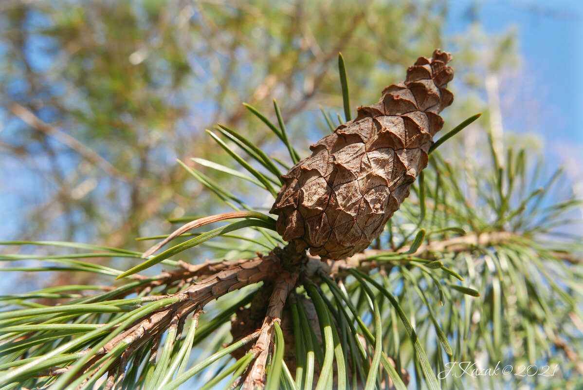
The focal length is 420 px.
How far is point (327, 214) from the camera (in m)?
0.078
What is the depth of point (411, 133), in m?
0.081
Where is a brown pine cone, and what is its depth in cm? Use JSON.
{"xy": [364, 165], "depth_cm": 7.8}
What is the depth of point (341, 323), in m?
0.085
